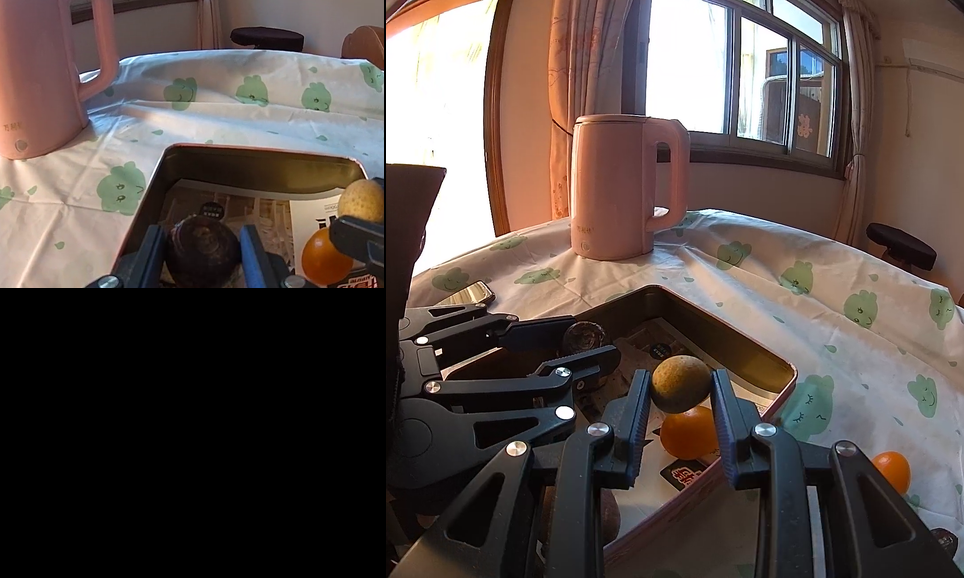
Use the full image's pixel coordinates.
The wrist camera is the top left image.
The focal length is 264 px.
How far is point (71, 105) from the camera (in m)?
0.284
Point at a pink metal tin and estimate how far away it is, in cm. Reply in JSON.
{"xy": [251, 160], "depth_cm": 19.3}
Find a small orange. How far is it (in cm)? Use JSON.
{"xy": [325, 257], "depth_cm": 13.1}
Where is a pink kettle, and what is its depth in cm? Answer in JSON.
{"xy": [37, 61], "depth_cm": 22.7}
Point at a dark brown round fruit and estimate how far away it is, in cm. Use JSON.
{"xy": [202, 253], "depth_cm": 10.8}
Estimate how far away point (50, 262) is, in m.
0.158
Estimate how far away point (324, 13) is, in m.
1.869
